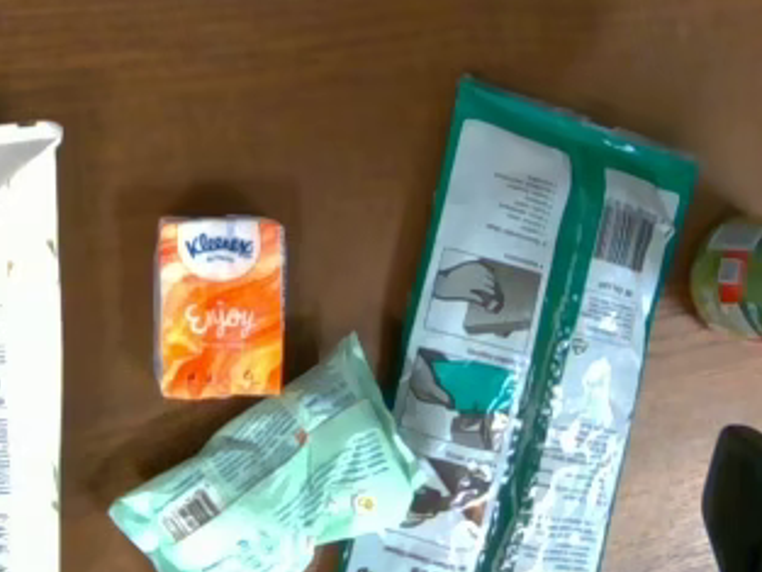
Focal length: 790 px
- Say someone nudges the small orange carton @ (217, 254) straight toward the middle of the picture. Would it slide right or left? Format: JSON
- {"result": "right"}
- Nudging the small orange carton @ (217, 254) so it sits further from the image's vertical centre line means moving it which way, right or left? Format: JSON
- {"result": "left"}
